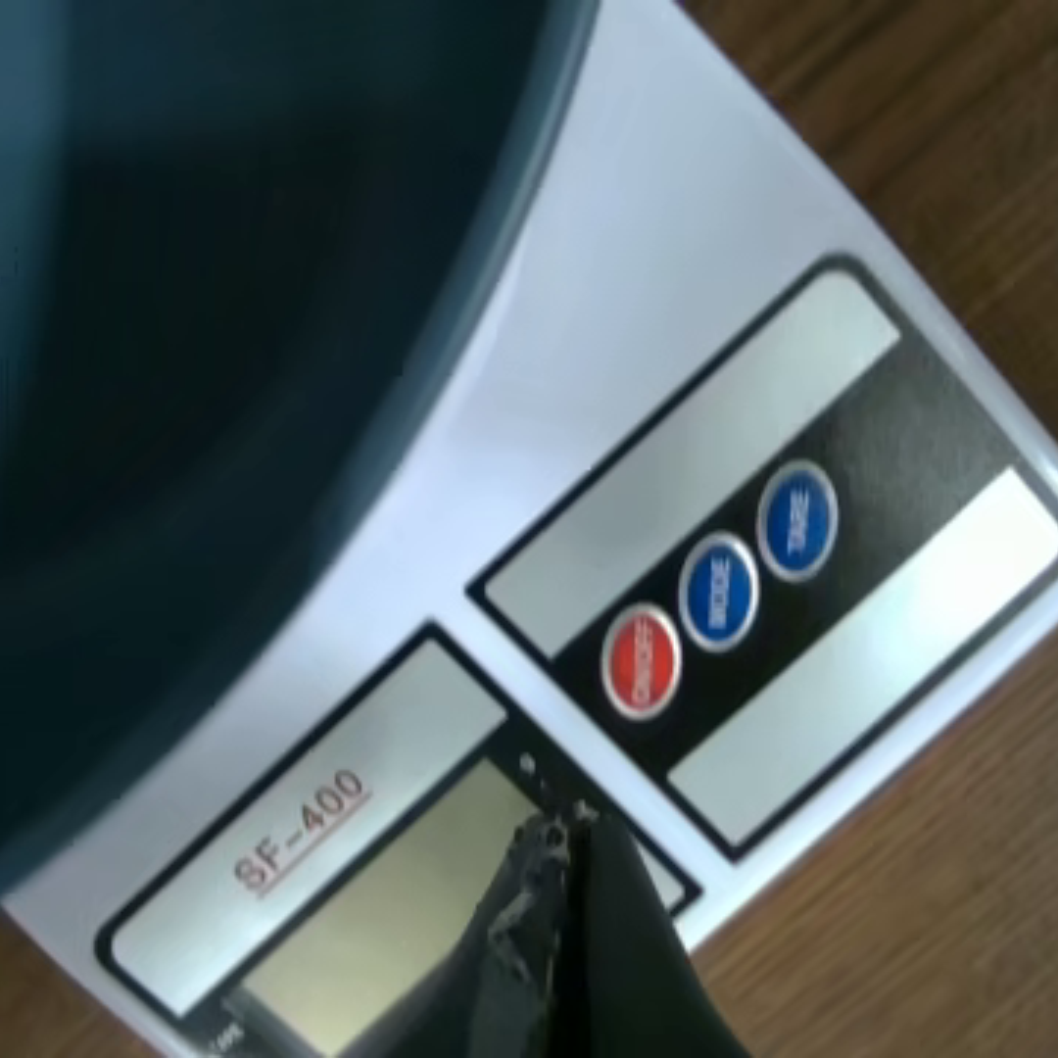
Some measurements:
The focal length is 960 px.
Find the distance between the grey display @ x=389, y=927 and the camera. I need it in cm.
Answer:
roughly 13.6 cm
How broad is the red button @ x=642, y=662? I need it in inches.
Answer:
roughly 0.4 in
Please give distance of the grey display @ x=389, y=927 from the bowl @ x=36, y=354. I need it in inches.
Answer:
roughly 3.5 in
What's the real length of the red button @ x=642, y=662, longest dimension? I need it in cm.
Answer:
roughly 1.5 cm
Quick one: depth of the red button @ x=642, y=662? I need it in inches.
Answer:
roughly 5.2 in
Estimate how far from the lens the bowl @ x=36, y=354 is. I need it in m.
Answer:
roughly 0.113 m
